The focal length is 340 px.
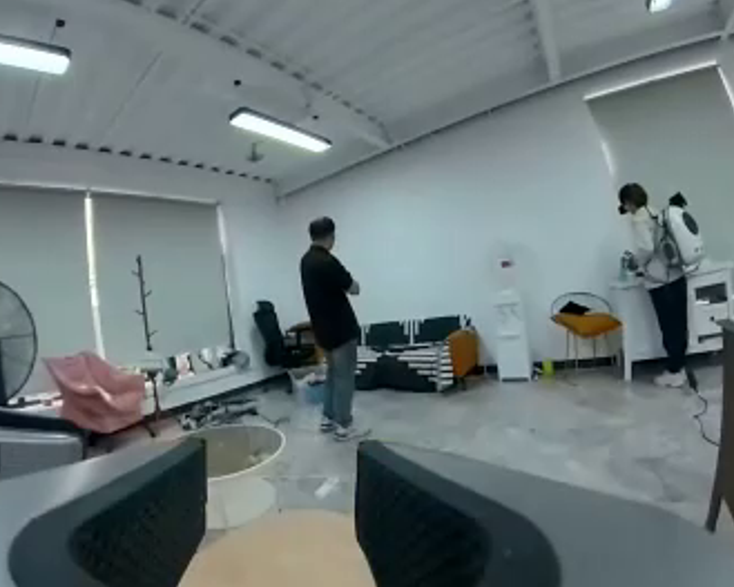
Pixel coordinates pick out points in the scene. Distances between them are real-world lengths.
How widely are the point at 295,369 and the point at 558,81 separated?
13.299 ft

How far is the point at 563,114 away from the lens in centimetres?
300.7

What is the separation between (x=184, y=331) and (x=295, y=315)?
5.430ft

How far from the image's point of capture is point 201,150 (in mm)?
3194

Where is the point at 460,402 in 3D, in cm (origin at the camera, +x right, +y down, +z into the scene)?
(81.0, 91.7, 284.6)

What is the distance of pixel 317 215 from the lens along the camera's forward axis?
14.639ft

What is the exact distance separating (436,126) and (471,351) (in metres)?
2.376

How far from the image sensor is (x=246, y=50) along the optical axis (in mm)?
1920

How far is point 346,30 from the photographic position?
6.592 feet

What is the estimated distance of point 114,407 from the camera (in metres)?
2.018

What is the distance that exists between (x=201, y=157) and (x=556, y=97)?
385.5 cm

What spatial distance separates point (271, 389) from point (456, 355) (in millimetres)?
2176

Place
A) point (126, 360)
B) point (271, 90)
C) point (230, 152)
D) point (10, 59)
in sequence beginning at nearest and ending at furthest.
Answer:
point (10, 59) < point (271, 90) < point (126, 360) < point (230, 152)

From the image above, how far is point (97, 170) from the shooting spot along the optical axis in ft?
8.281

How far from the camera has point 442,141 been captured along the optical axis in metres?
3.609

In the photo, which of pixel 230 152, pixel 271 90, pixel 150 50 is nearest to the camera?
pixel 150 50

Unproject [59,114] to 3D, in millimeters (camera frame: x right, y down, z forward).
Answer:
(-2423, -1485, 1768)

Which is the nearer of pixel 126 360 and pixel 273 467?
pixel 273 467

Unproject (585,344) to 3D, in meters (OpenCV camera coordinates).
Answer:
(2.087, 0.487, 3.069)

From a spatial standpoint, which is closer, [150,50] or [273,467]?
[273,467]

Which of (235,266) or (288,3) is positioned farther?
(235,266)

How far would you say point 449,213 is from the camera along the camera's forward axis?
364.9cm

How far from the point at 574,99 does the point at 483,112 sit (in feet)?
3.071
